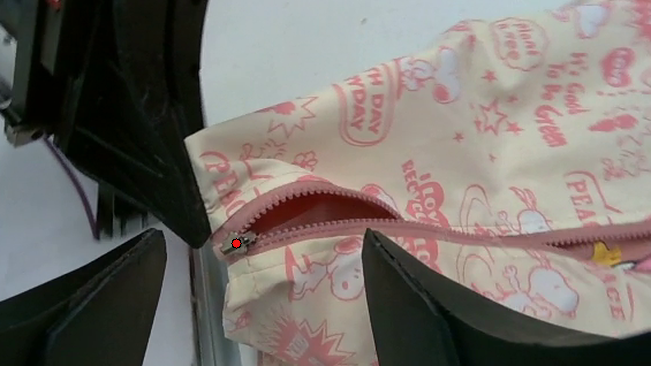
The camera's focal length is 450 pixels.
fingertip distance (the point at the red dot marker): 5.6 cm
